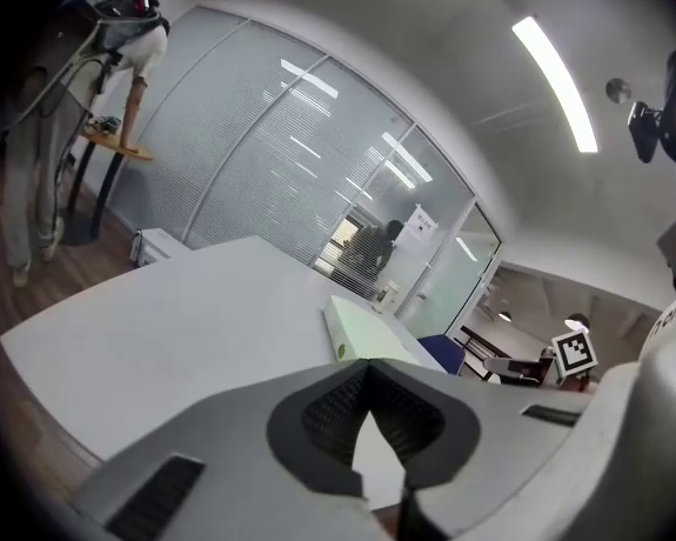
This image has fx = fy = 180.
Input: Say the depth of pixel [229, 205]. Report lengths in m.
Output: About 1.30 meters.
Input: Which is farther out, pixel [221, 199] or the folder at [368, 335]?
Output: Pixel [221, 199].
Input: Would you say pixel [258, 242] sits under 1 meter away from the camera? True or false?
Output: True.
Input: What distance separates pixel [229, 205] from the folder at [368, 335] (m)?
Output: About 1.47 meters.
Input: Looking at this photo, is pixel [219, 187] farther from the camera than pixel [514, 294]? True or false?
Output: False.
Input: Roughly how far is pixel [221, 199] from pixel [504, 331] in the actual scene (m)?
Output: About 5.64 meters.
